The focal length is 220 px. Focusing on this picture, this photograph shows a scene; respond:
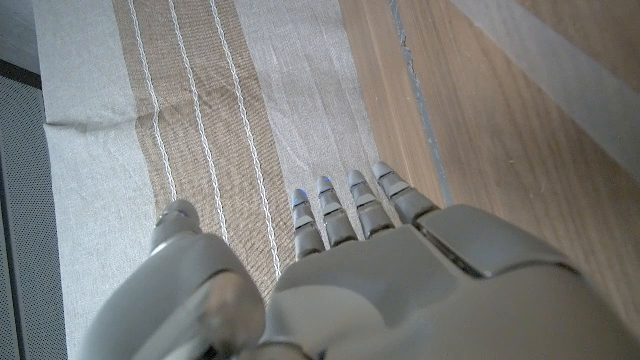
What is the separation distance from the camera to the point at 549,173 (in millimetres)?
117

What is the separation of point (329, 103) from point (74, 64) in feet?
2.31

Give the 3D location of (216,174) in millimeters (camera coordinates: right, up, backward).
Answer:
(-234, 24, -527)

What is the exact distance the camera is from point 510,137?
13.7 cm

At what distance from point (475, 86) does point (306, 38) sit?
48.8 cm

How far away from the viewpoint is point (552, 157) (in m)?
0.11

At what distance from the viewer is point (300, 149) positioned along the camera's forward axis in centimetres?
51.5

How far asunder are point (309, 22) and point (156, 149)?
1.543ft

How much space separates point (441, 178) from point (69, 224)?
82.7cm

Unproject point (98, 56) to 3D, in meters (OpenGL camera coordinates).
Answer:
(-0.583, 0.319, -0.599)

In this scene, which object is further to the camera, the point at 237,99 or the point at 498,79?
the point at 237,99

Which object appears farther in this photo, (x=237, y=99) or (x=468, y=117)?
(x=237, y=99)

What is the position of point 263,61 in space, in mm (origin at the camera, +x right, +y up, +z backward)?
(-128, 281, -549)

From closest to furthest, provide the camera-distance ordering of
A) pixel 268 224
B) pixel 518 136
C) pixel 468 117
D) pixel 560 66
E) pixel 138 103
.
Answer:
1. pixel 560 66
2. pixel 518 136
3. pixel 468 117
4. pixel 268 224
5. pixel 138 103

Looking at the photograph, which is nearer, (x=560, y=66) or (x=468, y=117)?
(x=560, y=66)

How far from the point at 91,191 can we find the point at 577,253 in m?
0.83

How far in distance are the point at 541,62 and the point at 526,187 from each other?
0.210 ft

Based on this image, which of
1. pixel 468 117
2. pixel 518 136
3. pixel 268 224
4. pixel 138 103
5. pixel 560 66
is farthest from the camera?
pixel 138 103

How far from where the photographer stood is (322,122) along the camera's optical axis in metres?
0.52

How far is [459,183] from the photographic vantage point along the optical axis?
0.20 m

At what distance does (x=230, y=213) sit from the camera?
1.693 ft

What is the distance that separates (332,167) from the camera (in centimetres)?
50.7

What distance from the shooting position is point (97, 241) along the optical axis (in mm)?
549
